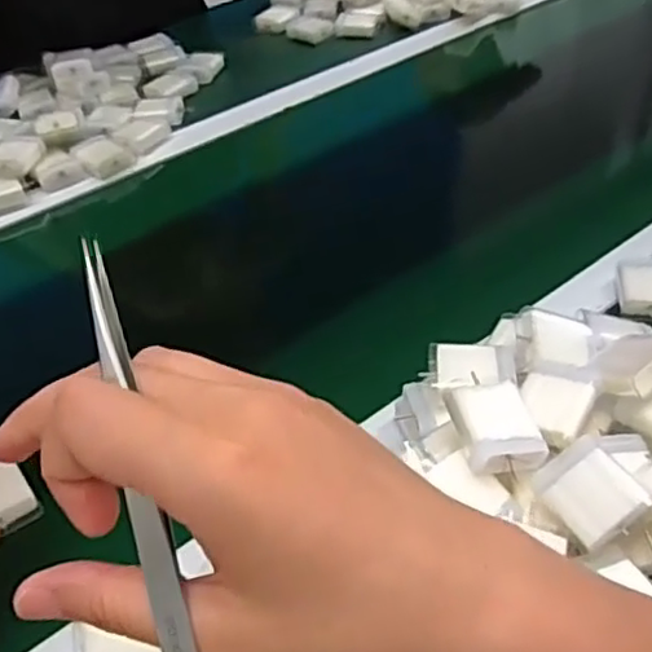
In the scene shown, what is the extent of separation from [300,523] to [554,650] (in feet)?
0.27

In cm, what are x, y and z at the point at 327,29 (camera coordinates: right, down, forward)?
(0.3, -36.8, 99.2)

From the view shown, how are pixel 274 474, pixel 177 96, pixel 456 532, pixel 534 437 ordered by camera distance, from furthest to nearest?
pixel 177 96, pixel 534 437, pixel 456 532, pixel 274 474

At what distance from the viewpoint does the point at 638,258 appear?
59.3 centimetres

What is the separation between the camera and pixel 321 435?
20.8 centimetres

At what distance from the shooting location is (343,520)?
0.640ft

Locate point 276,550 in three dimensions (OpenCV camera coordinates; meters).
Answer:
(-0.012, 0.055, 0.190)

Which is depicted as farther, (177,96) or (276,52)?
(276,52)

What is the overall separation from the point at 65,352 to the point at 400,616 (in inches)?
35.46

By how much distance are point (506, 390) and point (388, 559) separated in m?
0.25

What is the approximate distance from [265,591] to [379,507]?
0.04 metres

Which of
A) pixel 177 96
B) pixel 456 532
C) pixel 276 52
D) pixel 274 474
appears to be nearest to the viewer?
pixel 274 474

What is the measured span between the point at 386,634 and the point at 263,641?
0.102ft

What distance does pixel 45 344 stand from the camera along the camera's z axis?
1.02 metres

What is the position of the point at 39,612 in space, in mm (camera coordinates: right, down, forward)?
(-78, 78, 214)

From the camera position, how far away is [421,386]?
479mm

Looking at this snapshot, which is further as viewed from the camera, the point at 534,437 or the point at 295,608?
the point at 534,437

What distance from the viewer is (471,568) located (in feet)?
0.68

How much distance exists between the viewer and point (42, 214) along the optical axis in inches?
29.62

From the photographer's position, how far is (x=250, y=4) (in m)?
1.11

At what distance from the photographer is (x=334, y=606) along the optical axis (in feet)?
0.64

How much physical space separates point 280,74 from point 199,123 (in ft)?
0.50

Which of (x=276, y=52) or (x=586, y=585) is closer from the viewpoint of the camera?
(x=586, y=585)
